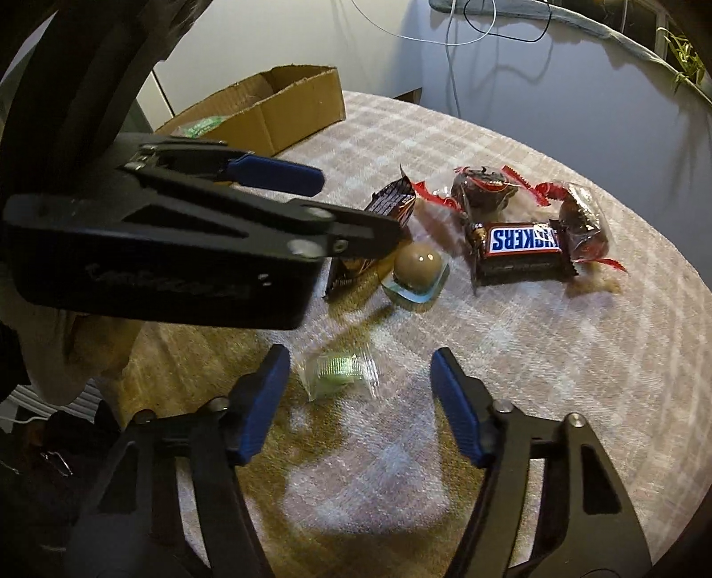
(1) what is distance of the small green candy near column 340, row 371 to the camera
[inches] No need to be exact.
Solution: 5 inches
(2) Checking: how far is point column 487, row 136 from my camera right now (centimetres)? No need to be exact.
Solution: 23 centimetres
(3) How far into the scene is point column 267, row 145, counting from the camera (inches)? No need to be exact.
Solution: 9 inches
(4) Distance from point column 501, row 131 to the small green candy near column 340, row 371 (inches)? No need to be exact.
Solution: 28 inches
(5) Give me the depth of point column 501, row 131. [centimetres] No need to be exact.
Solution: 56 centimetres
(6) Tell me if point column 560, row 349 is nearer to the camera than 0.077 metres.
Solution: No
